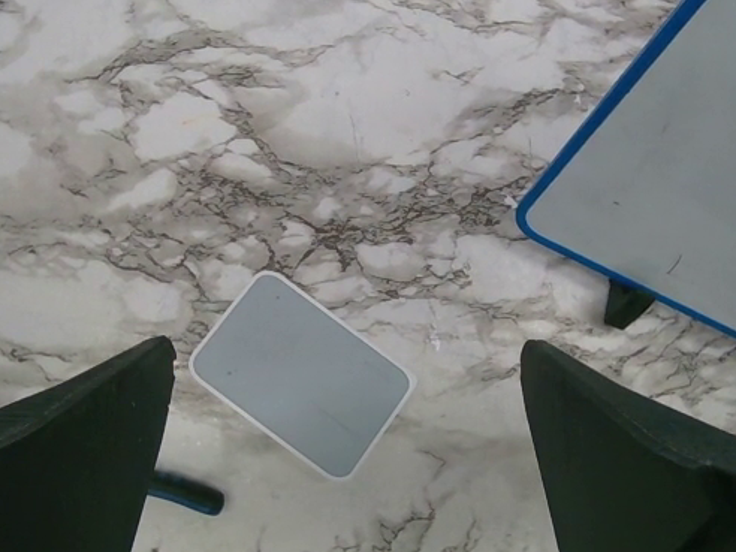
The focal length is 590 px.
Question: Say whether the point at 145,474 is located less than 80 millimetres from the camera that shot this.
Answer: no

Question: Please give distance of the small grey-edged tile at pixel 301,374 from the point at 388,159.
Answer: 140 millimetres

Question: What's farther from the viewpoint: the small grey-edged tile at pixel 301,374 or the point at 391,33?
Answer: the point at 391,33

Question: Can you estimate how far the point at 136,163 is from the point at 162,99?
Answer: 42 millimetres

